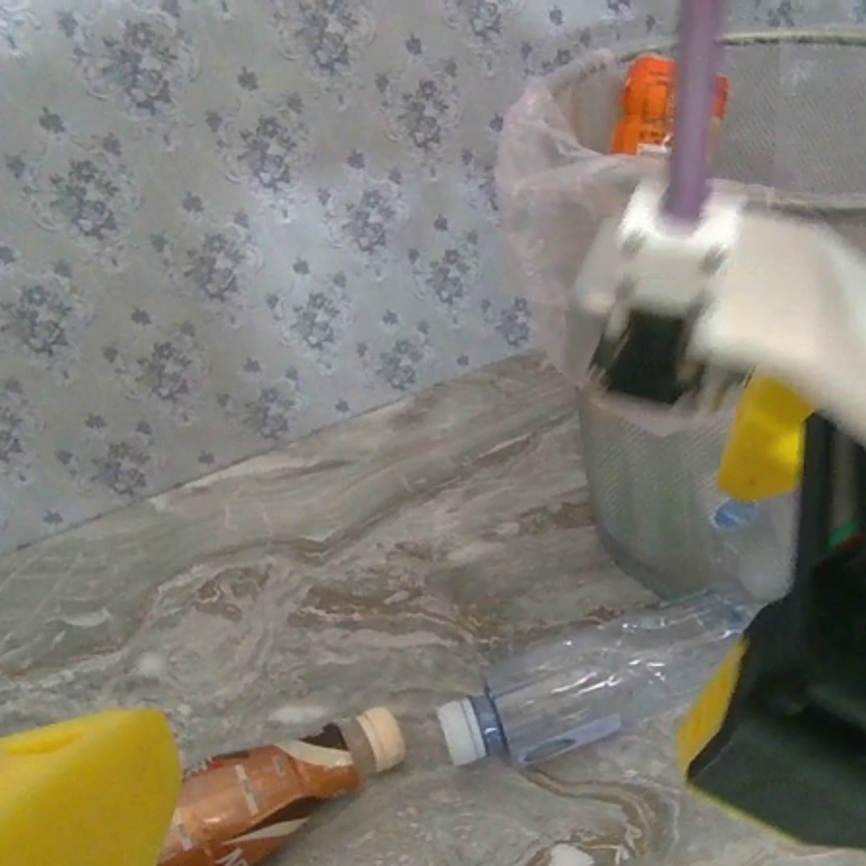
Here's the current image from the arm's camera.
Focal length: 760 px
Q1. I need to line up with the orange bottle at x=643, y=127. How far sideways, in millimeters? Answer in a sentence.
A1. It comes to 50 mm to the right.

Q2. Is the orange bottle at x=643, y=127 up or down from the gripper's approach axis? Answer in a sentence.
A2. You'd move up.

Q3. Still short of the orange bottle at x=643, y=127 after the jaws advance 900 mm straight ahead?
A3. no

